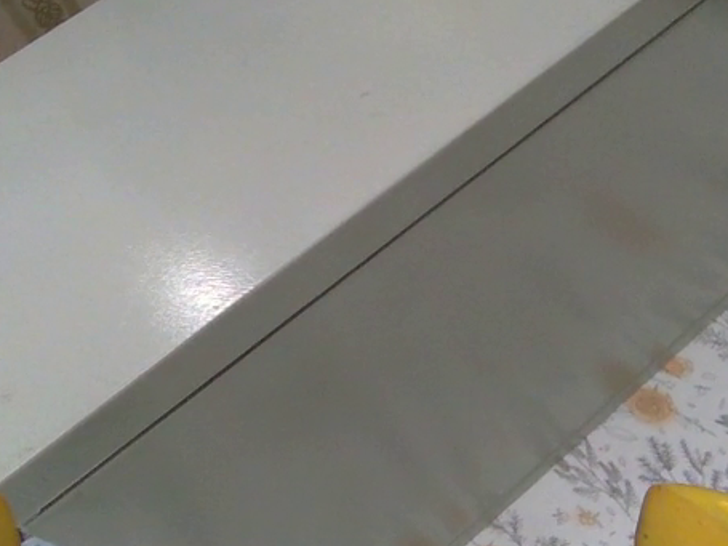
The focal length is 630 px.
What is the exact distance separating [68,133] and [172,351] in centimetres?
12.0

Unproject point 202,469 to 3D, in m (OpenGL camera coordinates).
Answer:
(-0.051, -0.062, -0.194)

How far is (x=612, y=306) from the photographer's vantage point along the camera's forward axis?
338 millimetres

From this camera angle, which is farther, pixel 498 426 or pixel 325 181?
pixel 498 426

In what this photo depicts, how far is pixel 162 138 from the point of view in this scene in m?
0.21

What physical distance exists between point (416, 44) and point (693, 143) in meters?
0.15

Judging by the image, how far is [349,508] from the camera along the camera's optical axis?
11.05 inches

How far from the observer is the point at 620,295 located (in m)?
0.34

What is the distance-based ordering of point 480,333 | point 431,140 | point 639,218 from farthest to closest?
point 639,218 → point 480,333 → point 431,140

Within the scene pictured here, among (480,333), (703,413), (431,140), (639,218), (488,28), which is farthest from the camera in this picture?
(703,413)

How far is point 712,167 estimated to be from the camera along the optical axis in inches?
12.24

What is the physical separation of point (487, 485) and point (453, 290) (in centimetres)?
21.0

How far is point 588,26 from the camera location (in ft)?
0.63

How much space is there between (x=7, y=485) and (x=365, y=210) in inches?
4.55

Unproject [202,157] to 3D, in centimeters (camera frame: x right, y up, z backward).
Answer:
(-5.3, 3.7, -20.1)

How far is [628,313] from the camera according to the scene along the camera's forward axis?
36.2cm

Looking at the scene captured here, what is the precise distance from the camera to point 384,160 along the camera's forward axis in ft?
0.59

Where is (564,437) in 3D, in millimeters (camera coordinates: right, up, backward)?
(136, -113, -434)

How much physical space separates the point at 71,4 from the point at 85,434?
63.9cm

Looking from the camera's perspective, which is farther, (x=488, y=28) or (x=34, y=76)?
(x=34, y=76)

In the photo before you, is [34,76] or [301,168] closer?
[301,168]

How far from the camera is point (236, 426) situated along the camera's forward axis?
192mm

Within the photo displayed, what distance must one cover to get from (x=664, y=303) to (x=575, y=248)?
0.526 ft
